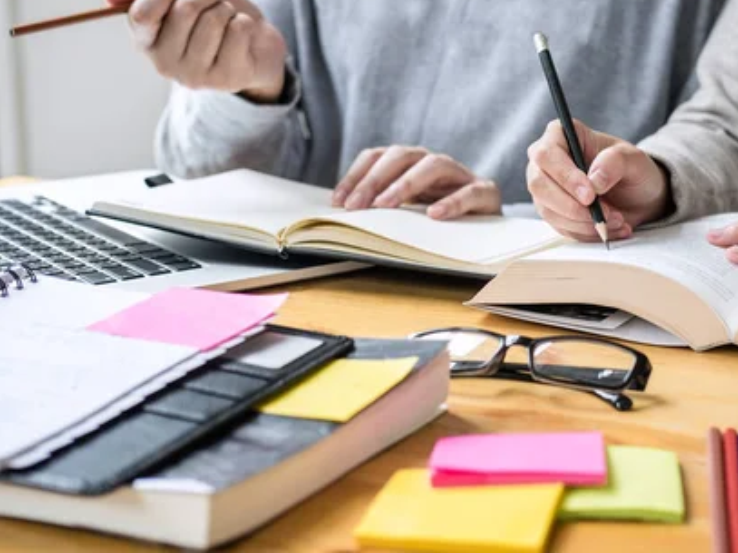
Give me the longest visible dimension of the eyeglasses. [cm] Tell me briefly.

I'd say 13 cm.

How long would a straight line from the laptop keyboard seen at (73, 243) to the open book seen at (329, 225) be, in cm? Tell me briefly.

About 18 cm, straight-line.

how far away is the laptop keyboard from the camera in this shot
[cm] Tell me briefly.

131 cm or so.

